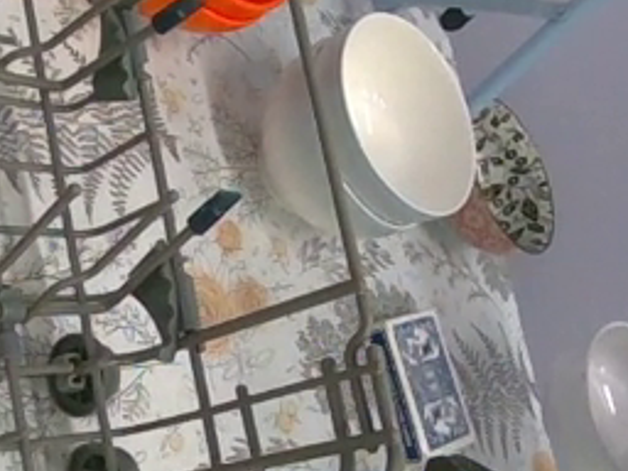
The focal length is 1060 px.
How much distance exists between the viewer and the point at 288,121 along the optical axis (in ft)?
1.93

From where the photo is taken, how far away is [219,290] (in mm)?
569

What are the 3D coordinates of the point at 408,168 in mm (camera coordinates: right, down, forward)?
(50, -37, 620)

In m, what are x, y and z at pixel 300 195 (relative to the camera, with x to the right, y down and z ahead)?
(-0.010, -0.021, 0.598)

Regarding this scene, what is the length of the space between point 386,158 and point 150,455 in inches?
9.00

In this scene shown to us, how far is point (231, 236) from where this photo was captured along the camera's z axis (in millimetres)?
593

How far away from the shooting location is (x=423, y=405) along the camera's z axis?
66.2 cm

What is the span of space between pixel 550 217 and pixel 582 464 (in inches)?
7.08

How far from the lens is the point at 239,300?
579 mm

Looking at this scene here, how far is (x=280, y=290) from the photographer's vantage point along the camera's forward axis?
614 mm

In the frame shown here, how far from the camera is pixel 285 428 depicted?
57.5cm

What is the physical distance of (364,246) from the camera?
2.307 ft

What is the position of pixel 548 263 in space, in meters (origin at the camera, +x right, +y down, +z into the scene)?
(0.181, 0.025, 0.885)

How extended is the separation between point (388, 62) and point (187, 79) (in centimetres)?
11.5

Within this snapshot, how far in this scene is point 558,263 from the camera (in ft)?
2.89

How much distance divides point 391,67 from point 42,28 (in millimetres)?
206

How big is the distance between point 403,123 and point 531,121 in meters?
0.29
